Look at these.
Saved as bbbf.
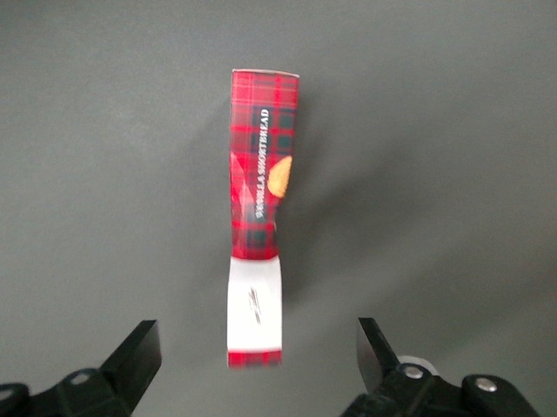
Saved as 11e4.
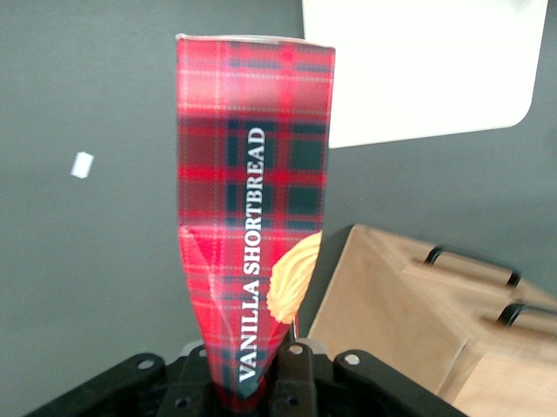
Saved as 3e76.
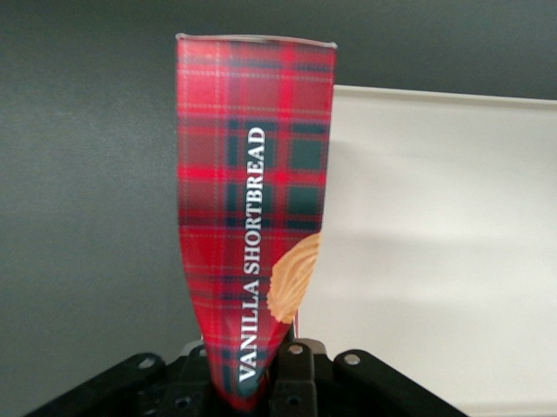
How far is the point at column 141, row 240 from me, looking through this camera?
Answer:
25.8 centimetres.
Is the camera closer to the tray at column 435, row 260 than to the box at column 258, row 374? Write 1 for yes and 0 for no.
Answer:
0
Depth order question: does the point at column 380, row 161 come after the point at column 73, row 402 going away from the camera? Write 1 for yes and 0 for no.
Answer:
1
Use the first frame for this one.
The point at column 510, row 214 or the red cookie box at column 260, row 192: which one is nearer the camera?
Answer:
The red cookie box at column 260, row 192.
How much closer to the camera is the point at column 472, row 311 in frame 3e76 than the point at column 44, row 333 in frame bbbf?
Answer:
4.4 centimetres.
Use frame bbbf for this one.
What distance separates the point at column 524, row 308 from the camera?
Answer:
39.0 centimetres.
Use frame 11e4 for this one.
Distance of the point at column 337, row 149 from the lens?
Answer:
55.4 centimetres.
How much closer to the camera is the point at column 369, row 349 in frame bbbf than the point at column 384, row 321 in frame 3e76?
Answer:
15.8 centimetres.
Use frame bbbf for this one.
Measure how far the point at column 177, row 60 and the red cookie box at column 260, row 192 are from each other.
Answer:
15.5 centimetres.
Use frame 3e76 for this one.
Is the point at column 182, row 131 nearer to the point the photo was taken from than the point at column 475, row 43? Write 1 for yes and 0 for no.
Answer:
1
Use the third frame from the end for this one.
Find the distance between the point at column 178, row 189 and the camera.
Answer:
31.3 centimetres.
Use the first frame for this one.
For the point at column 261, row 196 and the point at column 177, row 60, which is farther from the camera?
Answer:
The point at column 177, row 60.
